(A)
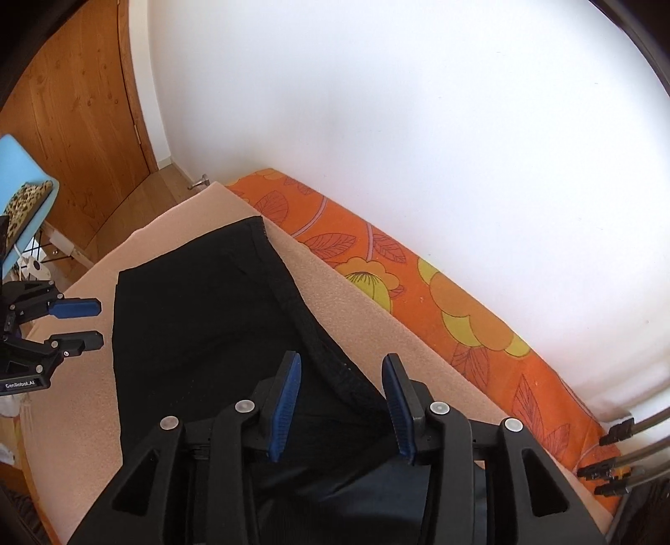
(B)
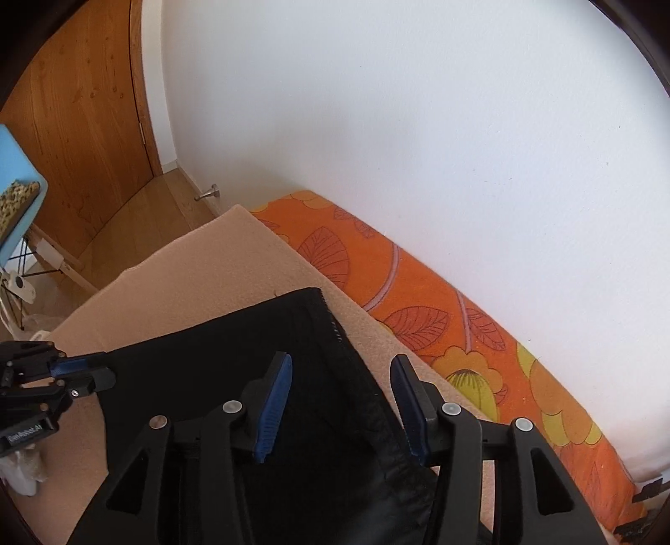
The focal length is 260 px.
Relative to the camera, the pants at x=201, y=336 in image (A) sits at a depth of 20 centimetres.
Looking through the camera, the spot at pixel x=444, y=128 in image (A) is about 16 centimetres away.
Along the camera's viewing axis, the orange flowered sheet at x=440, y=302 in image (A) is 24 centimetres out.
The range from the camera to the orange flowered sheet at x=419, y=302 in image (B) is 22 centimetres.
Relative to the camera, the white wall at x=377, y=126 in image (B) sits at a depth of 20 centimetres.
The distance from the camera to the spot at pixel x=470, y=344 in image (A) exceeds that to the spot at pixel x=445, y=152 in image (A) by 4 centimetres.
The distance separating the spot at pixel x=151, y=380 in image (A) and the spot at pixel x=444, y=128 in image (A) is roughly 32 centimetres.
